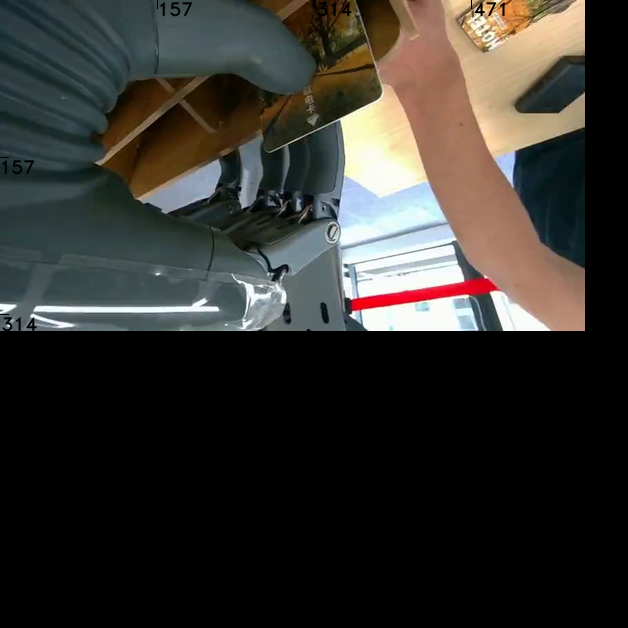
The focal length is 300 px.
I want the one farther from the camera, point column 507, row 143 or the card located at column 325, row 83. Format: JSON {"value": "point column 507, row 143"}
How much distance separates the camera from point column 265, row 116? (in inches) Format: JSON {"value_in": 4.8}
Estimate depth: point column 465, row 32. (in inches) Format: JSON {"value_in": 9.9}
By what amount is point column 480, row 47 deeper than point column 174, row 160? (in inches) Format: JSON {"value_in": 3.7}
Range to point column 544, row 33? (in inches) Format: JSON {"value_in": 10.3}
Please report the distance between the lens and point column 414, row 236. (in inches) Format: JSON {"value_in": 115.1}
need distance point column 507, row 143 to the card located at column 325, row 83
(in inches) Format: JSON {"value_in": 17.1}
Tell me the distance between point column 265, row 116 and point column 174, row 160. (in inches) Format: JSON {"value_in": 3.1}
